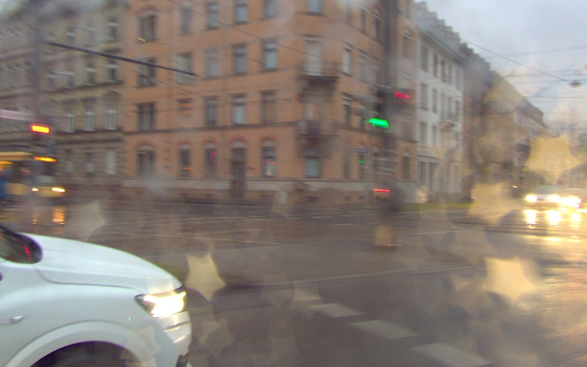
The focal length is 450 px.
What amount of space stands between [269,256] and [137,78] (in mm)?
31352

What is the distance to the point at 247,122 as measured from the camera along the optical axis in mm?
30828

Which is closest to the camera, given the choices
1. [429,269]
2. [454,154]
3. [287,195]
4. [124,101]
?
[429,269]

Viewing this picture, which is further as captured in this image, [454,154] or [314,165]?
[454,154]

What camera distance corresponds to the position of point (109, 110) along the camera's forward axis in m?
36.7

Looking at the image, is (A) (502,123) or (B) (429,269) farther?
(A) (502,123)

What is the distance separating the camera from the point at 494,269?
755cm

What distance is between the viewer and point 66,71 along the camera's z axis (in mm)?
31842

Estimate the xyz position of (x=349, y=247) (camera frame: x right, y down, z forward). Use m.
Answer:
(1.07, 1.20, 9.08)

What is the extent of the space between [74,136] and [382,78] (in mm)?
35625

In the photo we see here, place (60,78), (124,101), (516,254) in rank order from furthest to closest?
(60,78)
(124,101)
(516,254)

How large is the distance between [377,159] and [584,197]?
2562cm

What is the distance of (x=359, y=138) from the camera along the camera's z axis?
111ft

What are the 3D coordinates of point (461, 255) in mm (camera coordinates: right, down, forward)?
(3070, 1272, 8811)

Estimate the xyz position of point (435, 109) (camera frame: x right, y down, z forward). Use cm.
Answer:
(1439, -728, 4833)

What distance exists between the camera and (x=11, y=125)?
42.1 meters

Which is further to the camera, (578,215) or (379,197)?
(578,215)

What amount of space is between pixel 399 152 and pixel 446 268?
109 ft

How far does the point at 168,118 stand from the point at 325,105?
39.7 ft

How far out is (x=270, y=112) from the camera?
3057 cm

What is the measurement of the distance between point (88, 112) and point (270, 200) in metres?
19.8

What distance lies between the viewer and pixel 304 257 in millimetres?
7986

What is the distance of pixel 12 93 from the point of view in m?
41.5
